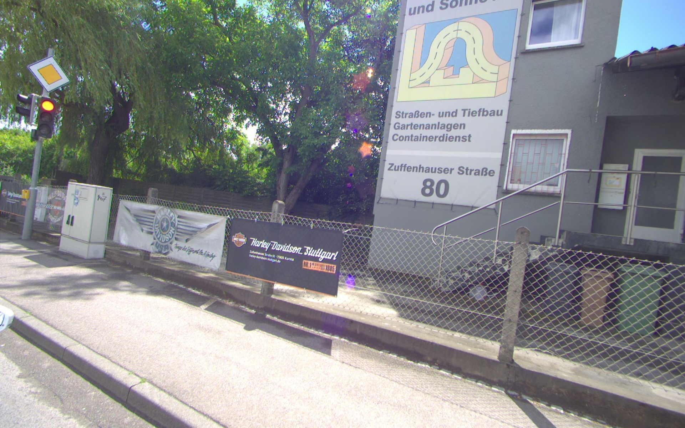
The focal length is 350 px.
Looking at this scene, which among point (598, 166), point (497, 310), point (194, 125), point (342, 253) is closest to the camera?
point (342, 253)

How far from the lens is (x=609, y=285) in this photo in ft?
18.9

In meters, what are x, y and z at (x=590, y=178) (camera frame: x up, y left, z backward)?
(0.93, -5.24, -7.49)

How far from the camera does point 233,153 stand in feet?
75.9

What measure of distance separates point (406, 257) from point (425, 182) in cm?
196

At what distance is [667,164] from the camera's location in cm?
847

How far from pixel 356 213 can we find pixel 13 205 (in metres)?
12.0

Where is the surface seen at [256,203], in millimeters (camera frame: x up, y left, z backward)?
(976, 4530, -18190)

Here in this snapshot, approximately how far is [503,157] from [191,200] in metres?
16.1

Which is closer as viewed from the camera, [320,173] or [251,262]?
[251,262]

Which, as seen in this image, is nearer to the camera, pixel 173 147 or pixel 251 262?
pixel 251 262

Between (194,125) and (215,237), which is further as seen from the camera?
(194,125)

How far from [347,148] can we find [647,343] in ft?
34.8

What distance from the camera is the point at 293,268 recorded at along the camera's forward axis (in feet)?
15.3

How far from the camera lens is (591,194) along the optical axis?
24.5ft

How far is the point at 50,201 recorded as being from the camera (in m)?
8.30

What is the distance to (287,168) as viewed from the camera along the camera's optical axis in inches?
639

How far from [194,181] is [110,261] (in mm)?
15299

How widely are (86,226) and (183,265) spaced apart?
187 cm

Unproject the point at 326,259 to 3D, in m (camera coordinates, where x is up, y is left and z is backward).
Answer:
(-0.43, 0.22, -4.45)

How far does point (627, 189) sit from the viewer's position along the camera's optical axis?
298 inches

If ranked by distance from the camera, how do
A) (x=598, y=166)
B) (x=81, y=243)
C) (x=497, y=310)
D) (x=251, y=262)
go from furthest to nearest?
(x=598, y=166), (x=81, y=243), (x=497, y=310), (x=251, y=262)

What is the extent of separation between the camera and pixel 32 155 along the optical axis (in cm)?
2934
